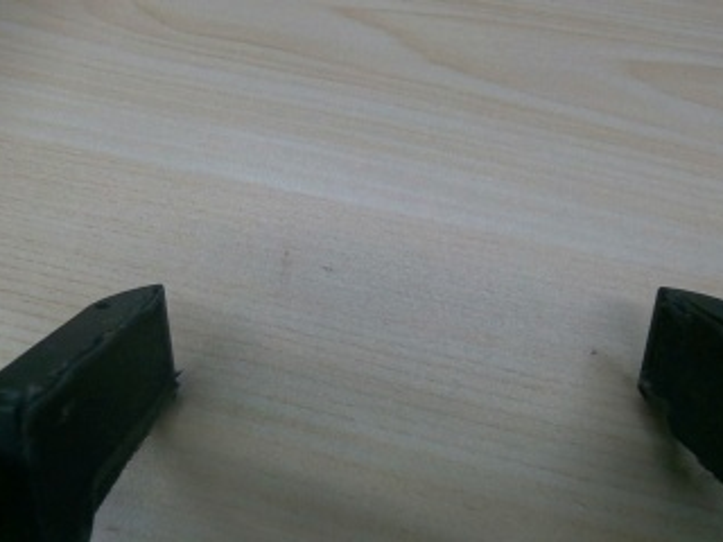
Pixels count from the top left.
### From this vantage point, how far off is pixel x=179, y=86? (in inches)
5.3 inches, roughly.

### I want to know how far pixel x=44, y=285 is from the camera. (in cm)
I'd say 10.7 centimetres.

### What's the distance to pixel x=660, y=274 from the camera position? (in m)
Depth: 0.108 metres.

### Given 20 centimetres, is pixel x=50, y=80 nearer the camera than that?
Yep.

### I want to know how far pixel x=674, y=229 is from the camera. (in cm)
11.3 centimetres or so.

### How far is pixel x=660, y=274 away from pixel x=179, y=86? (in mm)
Roughly 129 millimetres in a straight line.

